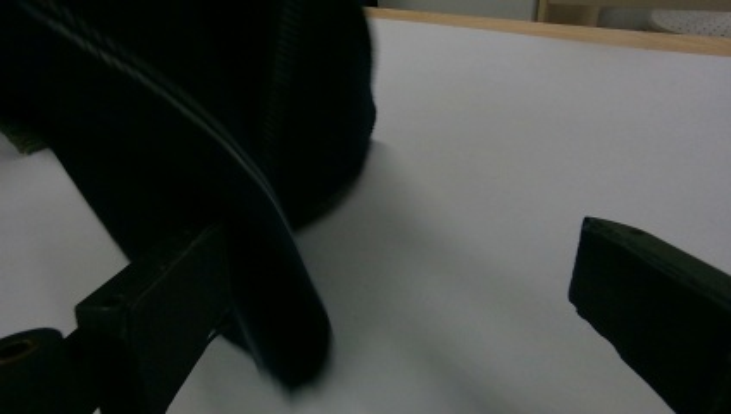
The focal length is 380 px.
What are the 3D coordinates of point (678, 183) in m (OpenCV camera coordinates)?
(0.173, -0.013, 0.206)

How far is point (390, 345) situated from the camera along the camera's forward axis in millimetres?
164

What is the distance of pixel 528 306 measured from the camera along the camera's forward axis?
16.7 centimetres

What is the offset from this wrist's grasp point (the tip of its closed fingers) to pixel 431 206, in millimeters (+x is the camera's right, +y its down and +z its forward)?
(31, -7, 113)

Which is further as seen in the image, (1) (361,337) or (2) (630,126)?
(2) (630,126)

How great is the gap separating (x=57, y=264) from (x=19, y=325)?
45mm

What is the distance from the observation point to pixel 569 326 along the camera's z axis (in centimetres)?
15.7

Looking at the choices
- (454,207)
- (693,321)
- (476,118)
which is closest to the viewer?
(693,321)

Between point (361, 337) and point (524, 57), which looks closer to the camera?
point (361, 337)

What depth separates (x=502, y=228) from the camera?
20.3 cm

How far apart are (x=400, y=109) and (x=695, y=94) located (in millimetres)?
212

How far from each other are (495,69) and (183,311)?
347mm

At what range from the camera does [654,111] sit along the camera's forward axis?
0.258 metres

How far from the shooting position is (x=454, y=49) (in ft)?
1.309

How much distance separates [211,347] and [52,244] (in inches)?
6.86

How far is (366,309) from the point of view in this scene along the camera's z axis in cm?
18.0

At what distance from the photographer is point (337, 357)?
0.164 metres

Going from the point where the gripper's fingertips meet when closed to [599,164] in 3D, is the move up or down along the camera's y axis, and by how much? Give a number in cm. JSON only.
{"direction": "up", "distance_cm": 3.2}

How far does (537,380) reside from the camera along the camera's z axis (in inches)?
5.66

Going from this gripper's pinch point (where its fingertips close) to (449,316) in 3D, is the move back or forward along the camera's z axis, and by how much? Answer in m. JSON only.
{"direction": "forward", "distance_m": 0.058}

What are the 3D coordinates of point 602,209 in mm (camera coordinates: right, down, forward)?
(128, 2, 201)

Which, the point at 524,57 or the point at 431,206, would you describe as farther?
the point at 524,57

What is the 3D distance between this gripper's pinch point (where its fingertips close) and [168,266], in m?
0.063

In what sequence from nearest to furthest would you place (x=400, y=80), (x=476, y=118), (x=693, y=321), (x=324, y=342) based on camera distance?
(x=693, y=321), (x=324, y=342), (x=476, y=118), (x=400, y=80)

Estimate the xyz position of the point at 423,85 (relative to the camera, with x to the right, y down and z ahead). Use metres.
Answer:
(0.054, -0.112, 0.347)

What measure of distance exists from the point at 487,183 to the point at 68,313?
25.6 centimetres

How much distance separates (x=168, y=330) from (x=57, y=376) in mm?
17
